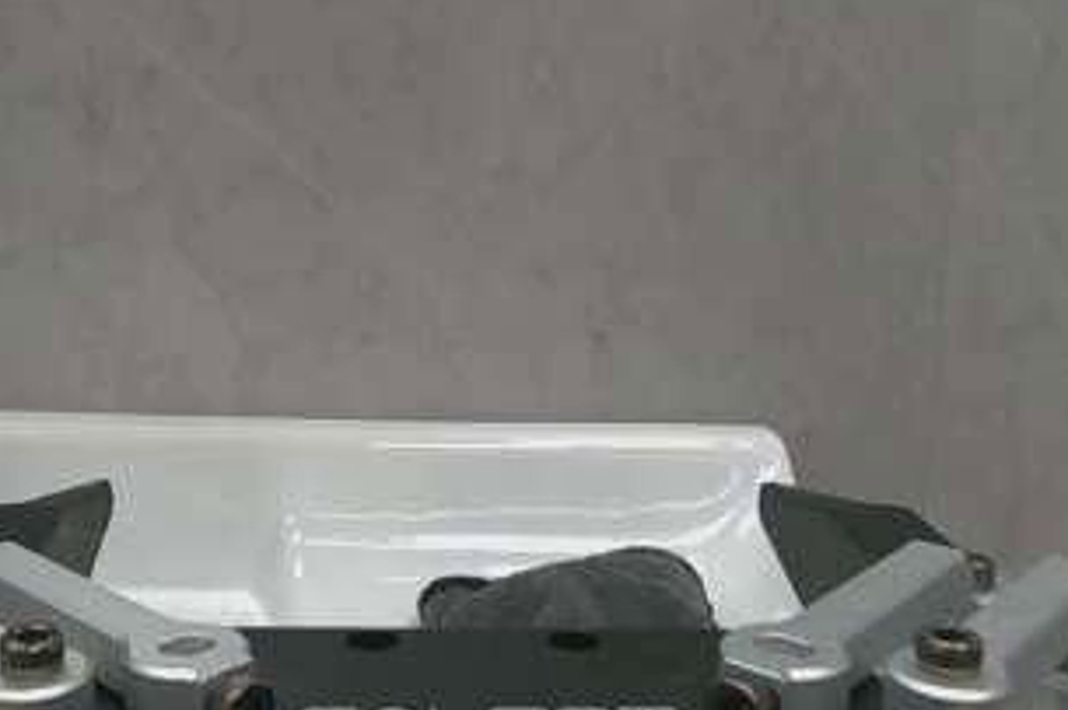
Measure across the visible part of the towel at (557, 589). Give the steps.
True size ≈ 10.6 cm
Endpoints: (428, 589), (705, 589)
Size in pixels = 705 - 428 = 277 px
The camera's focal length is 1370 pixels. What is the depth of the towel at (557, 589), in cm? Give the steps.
Distance = focal length · true size / size in pixels = 1370 · 10.6 / 277 = 52.4 cm
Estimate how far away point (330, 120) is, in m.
0.585
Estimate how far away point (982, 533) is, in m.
0.639
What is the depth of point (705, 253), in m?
0.609
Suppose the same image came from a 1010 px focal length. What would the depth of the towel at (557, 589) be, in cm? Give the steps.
Distance = focal length · true size / size in pixels = 1010 · 10.6 / 277 = 38.6 cm
